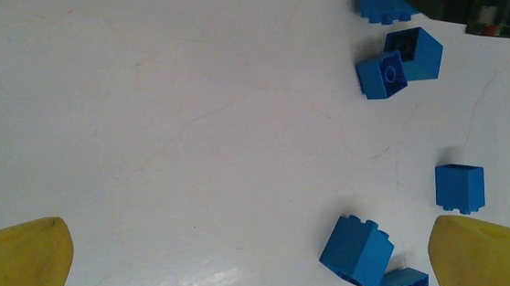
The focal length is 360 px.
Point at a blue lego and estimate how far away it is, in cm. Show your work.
Pixel: (357, 250)
Endpoints: (330, 237), (386, 264)
Span in pixels = √((386 − 330)² + (264 − 237)²) = 62 px
Physical span ≈ 4.4 cm
Depth = focal length × physical span / span in pixels = 360 × 4.4 / 62 = 25.5 cm
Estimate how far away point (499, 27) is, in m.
0.194
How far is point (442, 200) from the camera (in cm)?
35.2
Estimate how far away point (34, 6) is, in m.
0.171
